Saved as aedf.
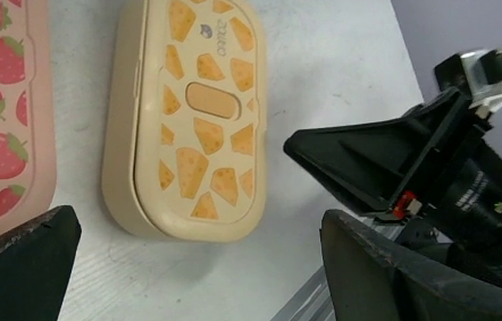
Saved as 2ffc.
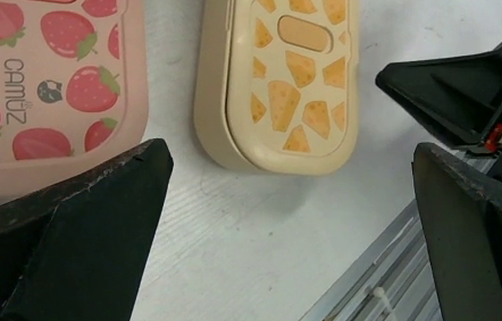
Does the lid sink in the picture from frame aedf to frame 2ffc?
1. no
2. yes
1. no
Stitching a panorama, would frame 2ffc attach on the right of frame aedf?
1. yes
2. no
2. no
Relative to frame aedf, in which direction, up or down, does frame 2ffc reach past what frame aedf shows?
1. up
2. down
2. down
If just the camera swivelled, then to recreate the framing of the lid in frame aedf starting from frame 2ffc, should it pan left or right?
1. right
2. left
1. right
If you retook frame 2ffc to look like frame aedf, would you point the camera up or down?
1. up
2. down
1. up
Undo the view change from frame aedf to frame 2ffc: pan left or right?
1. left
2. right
2. right
